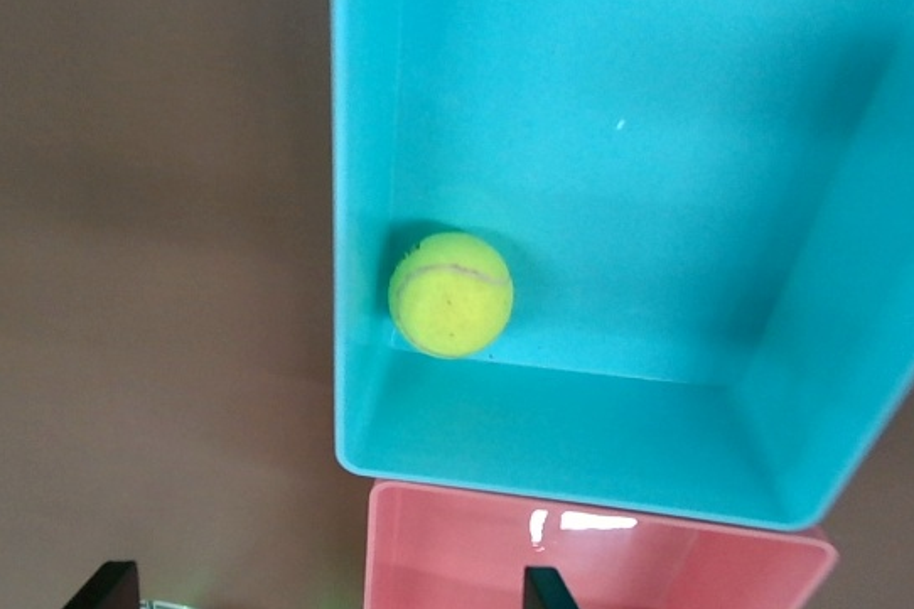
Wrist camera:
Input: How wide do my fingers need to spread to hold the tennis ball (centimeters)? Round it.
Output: 6
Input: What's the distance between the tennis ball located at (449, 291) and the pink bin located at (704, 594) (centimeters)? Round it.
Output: 30
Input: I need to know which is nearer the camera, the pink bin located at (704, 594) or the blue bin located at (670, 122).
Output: blue bin
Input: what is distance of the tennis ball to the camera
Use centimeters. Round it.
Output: 31
